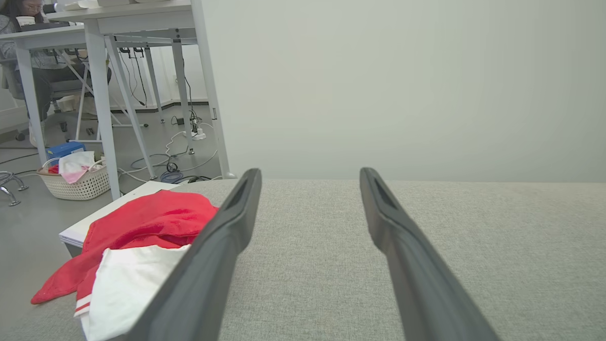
depth at the point at (295, 67) - 63.8 centimeters
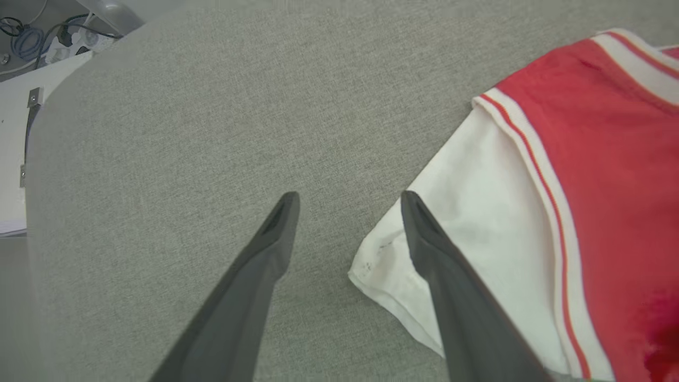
depth at the point at (139, 302) - 17.4 centimeters
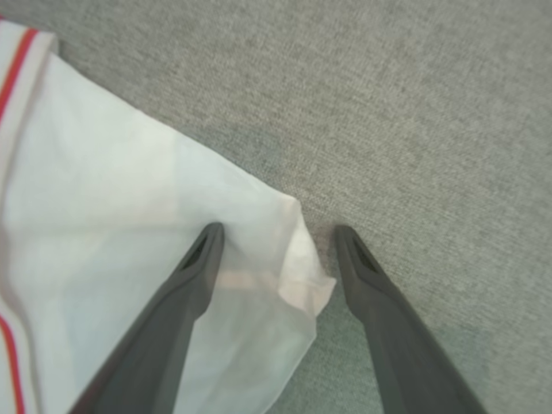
depth at the point at (332, 107) - 8.8 centimeters
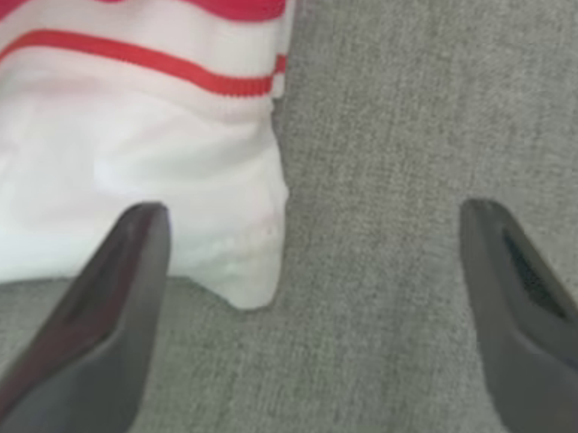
depth at the point at (381, 356) - 15.4 centimeters
